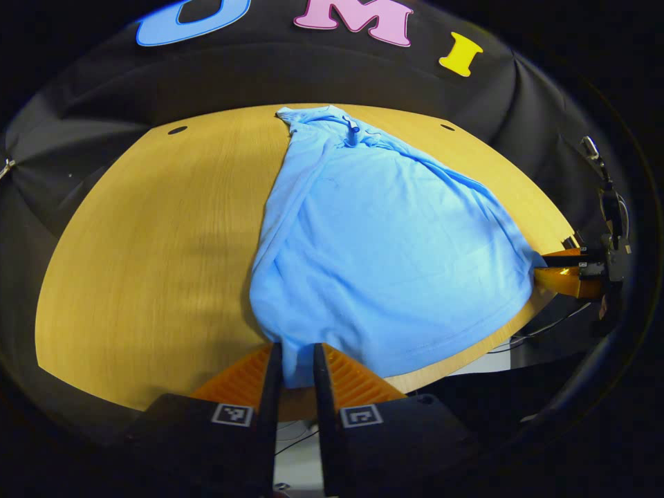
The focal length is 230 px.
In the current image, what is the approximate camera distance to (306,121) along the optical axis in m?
0.357

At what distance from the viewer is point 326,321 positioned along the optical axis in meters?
0.140

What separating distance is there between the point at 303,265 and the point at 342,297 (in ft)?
0.129

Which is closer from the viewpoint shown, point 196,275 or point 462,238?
point 196,275

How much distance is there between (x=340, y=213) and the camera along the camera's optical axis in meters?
0.205

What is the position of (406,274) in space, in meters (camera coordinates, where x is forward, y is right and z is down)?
(0.171, 0.061, 0.023)

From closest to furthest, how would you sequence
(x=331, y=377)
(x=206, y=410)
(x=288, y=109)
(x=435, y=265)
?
(x=206, y=410)
(x=331, y=377)
(x=435, y=265)
(x=288, y=109)

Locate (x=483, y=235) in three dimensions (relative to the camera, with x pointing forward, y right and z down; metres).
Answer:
(0.215, 0.179, -0.018)

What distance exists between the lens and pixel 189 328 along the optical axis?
0.122 meters

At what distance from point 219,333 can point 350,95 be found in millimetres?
733

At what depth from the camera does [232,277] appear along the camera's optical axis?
0.154m

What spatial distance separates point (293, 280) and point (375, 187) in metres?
0.156

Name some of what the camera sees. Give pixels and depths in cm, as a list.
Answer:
- light-blue shirt (384, 256): 18.0 cm
- wooden table (155, 263): 14.9 cm

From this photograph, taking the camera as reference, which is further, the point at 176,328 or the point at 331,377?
the point at 176,328

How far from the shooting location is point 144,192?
0.208m

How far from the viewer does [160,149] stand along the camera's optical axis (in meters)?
0.294

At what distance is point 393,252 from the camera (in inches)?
7.23

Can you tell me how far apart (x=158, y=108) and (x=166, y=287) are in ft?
2.016
